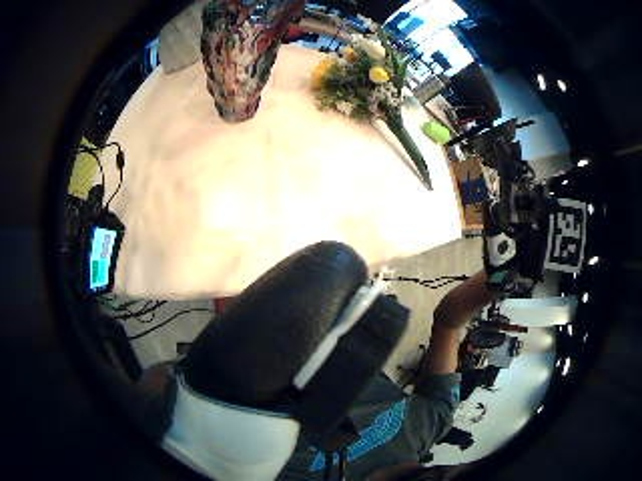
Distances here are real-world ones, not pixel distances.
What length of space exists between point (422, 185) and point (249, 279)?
0.47m

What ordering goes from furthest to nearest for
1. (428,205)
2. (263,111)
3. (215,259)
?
(428,205) > (263,111) > (215,259)

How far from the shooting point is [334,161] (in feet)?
0.96

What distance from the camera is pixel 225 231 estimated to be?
185 millimetres

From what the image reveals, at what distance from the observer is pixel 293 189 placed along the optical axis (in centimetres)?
24.5

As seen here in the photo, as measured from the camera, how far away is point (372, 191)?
31.8 centimetres

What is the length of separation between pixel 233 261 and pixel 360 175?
0.27 meters

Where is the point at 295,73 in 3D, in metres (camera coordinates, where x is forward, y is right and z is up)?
(0.302, -0.100, 0.351)

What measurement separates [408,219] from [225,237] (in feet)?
1.22

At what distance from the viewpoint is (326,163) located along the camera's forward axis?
283 millimetres

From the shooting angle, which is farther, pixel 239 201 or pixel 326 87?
pixel 326 87

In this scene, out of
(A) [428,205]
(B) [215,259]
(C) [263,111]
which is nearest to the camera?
(B) [215,259]

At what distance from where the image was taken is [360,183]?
0.31m

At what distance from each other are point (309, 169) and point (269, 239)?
0.14 metres

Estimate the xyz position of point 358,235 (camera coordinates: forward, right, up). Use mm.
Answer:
(280, 43, -49)

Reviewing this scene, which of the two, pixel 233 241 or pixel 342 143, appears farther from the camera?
pixel 342 143

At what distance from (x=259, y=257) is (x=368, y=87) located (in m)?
0.39

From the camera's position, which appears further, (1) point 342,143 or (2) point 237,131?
(1) point 342,143

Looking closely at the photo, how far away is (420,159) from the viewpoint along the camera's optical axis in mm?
377

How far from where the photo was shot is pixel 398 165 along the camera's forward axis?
382mm

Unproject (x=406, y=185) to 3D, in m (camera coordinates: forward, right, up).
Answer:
(0.378, 0.186, 0.060)

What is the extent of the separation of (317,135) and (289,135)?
0.06 meters

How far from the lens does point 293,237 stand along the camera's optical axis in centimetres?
23.0
